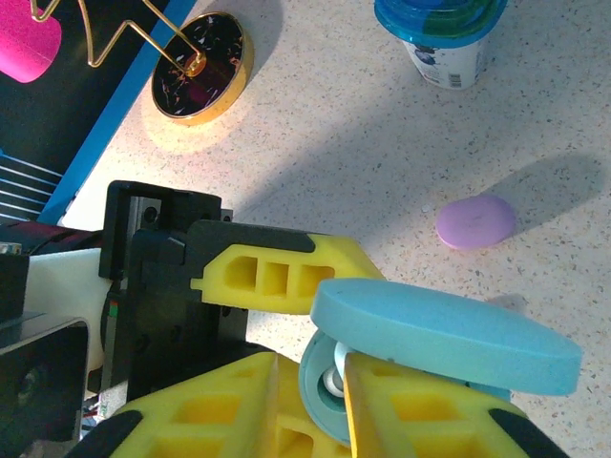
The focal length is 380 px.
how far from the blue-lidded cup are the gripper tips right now 268 millimeters
